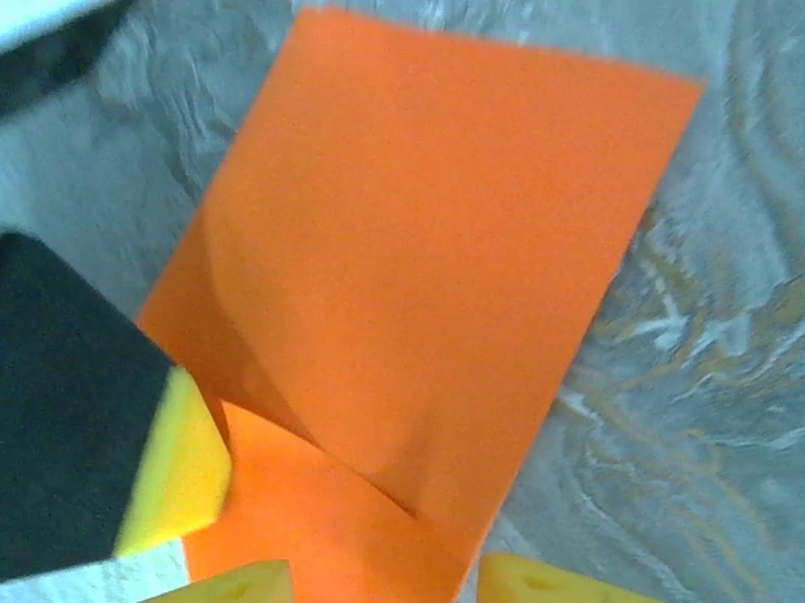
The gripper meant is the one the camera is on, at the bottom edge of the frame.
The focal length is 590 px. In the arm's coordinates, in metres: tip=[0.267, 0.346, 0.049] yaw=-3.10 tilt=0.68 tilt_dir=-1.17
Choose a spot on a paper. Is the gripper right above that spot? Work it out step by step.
Paper: pixel (424, 302)
Spot straight below the gripper: (428, 558)
Error right in the image ~ 0.001 m
Error up in the image ~ 0.055 m
Image right, in the arm's axes = (cos(yaw), sin(yaw)) = (cos(-3.10), sin(-3.10)) = (-0.999, -0.042)
Image up, in the arm's axes = (-sin(yaw), cos(yaw)) = (0.042, -0.999)
Move = error right * image right + error up * image up = 0.001 * (-0.999, -0.042) + 0.055 * (0.042, -0.999) = (0.001, -0.055) m
Goal = tip + move = (0.267, 0.346) + (0.001, -0.055) = (0.268, 0.291) m
Distance to move = sqrt(0.001**2 + (-0.055)**2) = 0.055 m
Lined up (within 0.02 m)? 0.055 >= 0.02, so no
